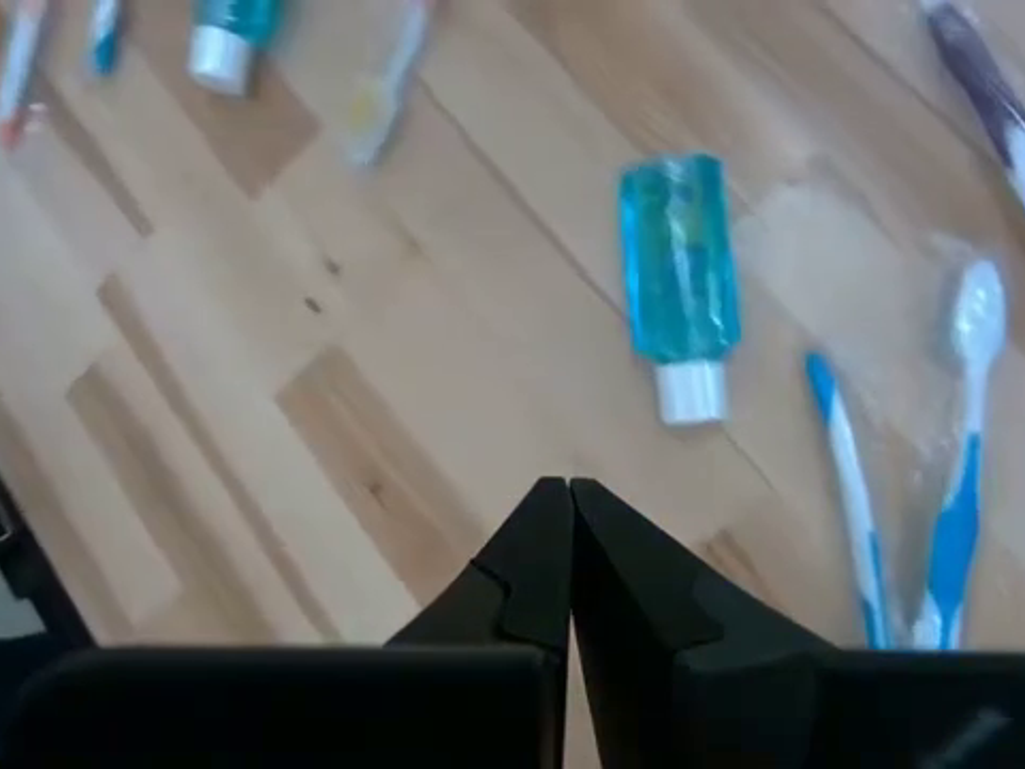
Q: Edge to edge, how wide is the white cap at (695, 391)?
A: Best guess: 0.9 inches.
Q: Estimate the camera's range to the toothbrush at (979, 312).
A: It's about 8.4 inches away.
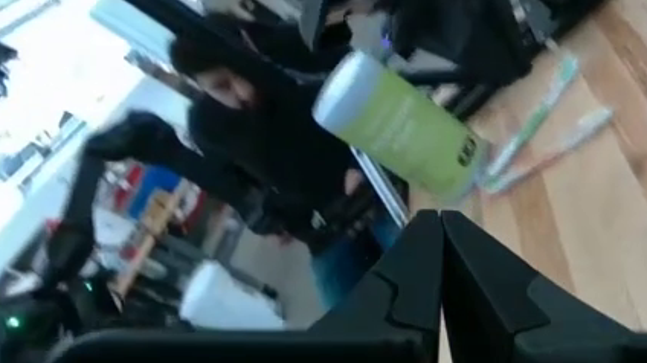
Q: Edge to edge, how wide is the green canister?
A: Best guess: 4.0 inches.
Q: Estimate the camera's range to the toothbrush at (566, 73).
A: It's about 24.0 inches away.
